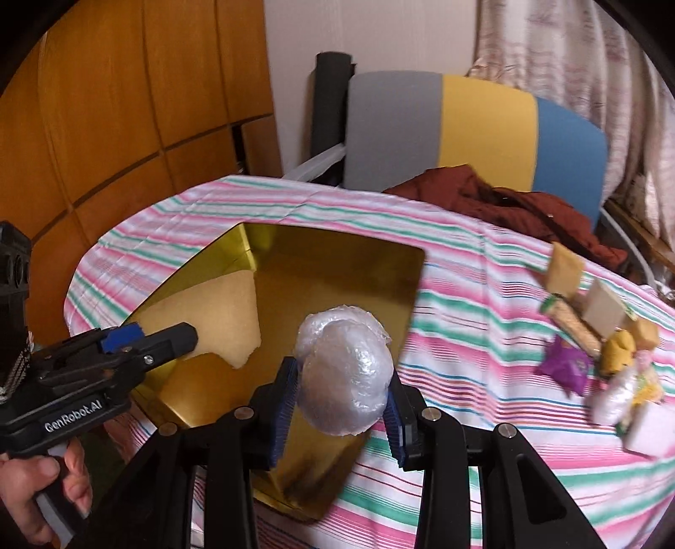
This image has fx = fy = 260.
> In this picture, how far from the camera is the box at (338,270)? Use centimetres. Format: JSON
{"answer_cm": 33.2}
> Estimate the real-world distance between the grey-yellow-blue chair at (464,139) and the pink-green striped cloth at (485,295). Use centimetres. Format: JSON
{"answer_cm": 78.0}
> Would you say the pink-green striped cloth at (485,295) sits under 20 centimetres away from the camera? Format: JSON
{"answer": false}
> depth of the grey-yellow-blue chair at (464,139)
Use centimetres. Format: JSON
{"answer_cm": 73.5}
> The point at (149,264) vs the point at (354,273): is the first one nearer the camera? Format: JSON
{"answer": false}
> Say the depth of the point at (547,320). Use centimetres. Format: JSON
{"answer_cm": 24.3}
